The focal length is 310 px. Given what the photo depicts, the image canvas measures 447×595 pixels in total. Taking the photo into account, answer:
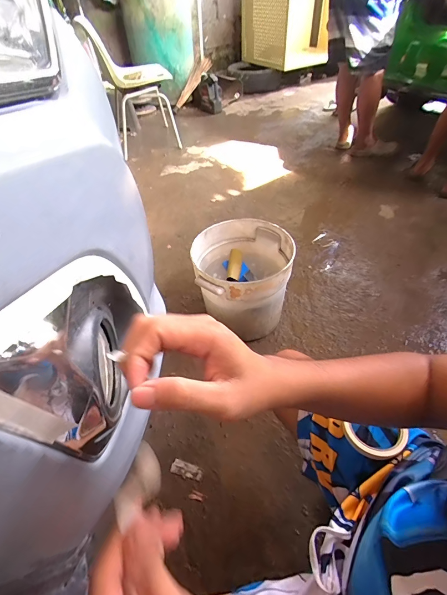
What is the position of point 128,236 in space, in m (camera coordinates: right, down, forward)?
(-0.107, -0.069, 0.351)

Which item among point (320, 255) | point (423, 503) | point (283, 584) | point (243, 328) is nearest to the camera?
point (423, 503)

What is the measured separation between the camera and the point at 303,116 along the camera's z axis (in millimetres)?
2428

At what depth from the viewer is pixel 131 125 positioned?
8.006ft

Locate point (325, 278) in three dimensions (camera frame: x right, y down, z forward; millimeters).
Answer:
(403, -75, 1231)

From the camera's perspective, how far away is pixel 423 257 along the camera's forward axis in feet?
4.191

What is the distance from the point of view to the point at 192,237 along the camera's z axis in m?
1.476

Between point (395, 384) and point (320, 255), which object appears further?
point (320, 255)

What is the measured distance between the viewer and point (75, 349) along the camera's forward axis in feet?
0.851

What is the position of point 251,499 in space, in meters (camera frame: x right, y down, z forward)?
(0.067, 0.487, 0.751)

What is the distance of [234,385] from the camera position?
226 millimetres

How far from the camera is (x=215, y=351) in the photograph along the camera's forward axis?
0.747ft

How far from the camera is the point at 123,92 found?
2.044 metres

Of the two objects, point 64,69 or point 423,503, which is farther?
point 423,503

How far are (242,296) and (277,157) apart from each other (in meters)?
1.476

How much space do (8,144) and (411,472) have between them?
61.6 cm

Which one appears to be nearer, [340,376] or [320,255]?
[340,376]

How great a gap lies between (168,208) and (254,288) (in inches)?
37.69

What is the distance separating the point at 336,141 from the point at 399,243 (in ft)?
3.176

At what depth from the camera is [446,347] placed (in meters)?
0.994

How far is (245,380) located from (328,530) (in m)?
0.373

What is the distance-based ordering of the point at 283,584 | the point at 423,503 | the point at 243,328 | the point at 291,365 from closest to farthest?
the point at 291,365 < the point at 423,503 < the point at 283,584 < the point at 243,328

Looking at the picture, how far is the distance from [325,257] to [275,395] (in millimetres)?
1189
